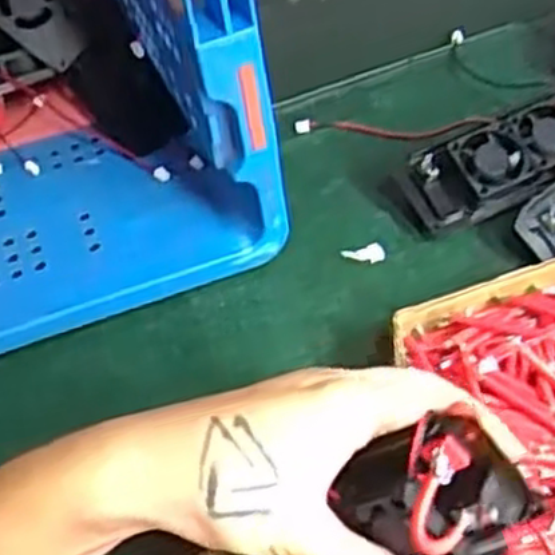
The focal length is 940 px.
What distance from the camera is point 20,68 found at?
65.0cm

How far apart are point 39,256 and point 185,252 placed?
0.091 meters

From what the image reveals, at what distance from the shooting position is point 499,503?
338mm

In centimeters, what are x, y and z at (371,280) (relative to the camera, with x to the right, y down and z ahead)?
(5.6, 0.2, 56.5)

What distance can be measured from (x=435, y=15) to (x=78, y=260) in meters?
0.340

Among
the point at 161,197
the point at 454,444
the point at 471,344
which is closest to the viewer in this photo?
the point at 454,444

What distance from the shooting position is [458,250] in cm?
56.8

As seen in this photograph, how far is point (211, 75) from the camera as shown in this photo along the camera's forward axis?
1.554 feet

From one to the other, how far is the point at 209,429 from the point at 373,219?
0.277m

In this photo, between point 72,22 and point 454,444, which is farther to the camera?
point 72,22

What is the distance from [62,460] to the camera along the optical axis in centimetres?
34.9

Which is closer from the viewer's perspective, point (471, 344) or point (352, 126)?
point (471, 344)

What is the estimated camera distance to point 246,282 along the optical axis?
570mm

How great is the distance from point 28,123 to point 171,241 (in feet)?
0.522

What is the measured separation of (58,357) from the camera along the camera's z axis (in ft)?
1.823

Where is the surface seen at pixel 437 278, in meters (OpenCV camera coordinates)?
(0.094, 0.001, 0.558)

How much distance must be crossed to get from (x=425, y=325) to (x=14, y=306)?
239 millimetres

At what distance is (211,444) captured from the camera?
0.341m

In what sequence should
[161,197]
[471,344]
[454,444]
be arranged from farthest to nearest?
[161,197], [471,344], [454,444]

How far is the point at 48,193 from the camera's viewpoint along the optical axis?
61.6 cm

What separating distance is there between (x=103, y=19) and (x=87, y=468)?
398 millimetres

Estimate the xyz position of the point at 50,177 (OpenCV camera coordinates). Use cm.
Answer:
(-15.0, -6.6, 62.7)
